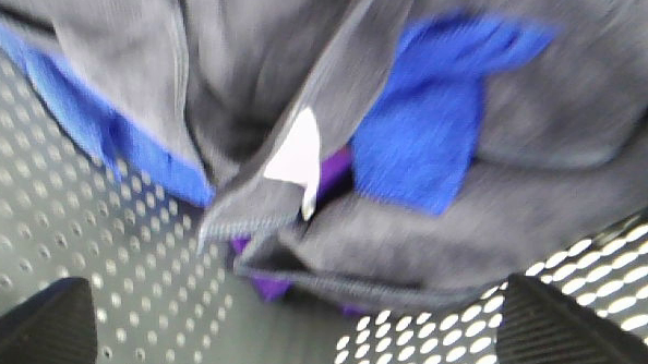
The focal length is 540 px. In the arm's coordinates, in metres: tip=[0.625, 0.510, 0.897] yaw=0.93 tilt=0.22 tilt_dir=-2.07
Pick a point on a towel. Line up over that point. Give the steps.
Towel: at (265, 22)
Going straight down, the gripper lands at: (350, 156)
Gap right in the image ≈ -0.033 m
Gap up in the image ≈ 0.051 m
Image right, in the arm's axes = (cos(yaw), sin(yaw)) = (cos(0.93), sin(0.93)) = (0.598, 0.802)
Image up, in the arm's axes = (-sin(yaw), cos(yaw)) = (-0.802, 0.598)
Move = gap right × image right + gap up × image up = -0.033 × (0.598, 0.802) + 0.051 × (-0.802, 0.598) = (-0.061, 0.004) m
New position = tip + move = (0.625, 0.510) + (-0.061, 0.004) = (0.564, 0.514) m
Distance to move = √((-0.061)² + 0.004²) = 0.061 m
Lined up to begin with (within 0.02 m)? 0.061 ≥ 0.02, so no
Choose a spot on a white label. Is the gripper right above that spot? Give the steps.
White label: at (297, 148)
Going straight down, the gripper lands at: (350, 156)
Gap right in the image ≈ -0.012 m
Gap up in the image ≈ 0.018 m
Image right, in the arm's axes = (cos(yaw), sin(yaw)) = (cos(0.93), sin(0.93)) = (0.598, 0.802)
Image up, in the arm's axes = (-sin(yaw), cos(yaw)) = (-0.802, 0.598)
Move = gap right × image right + gap up × image up = -0.012 × (0.598, 0.802) + 0.018 × (-0.802, 0.598) = (-0.022, 0.001) m
New position = tip + move = (0.625, 0.510) + (-0.022, 0.001) = (0.603, 0.511) m
Distance to move = √((-0.022)² + 0.001²) = 0.022 m
Lined up (within 0.02 m)? 0.022 ≥ 0.02, so no
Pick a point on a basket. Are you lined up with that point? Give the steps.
Basket: at (37, 185)
Going straight down, the gripper lands at: (350, 156)
Gap right in the image ≈ -0.114 m
Gap up in the image ≈ -0.010 m
Image right, in the arm's axes = (cos(yaw), sin(yaw)) = (cos(0.93), sin(0.93)) = (0.598, 0.802)
Image up, in the arm's axes = (-sin(yaw), cos(yaw)) = (-0.802, 0.598)
Move = gap right × image right + gap up × image up = -0.114 × (0.598, 0.802) + (-0.010) × (-0.802, 0.598) = (-0.060, -0.097) m
New position = tip + move = (0.625, 0.510) + (-0.060, -0.097) = (0.565, 0.413) m
Distance to move = √((-0.060)² + (-0.097)²) = 0.114 m
Lined up (within 0.02 m)? 0.114 ≥ 0.02, so no
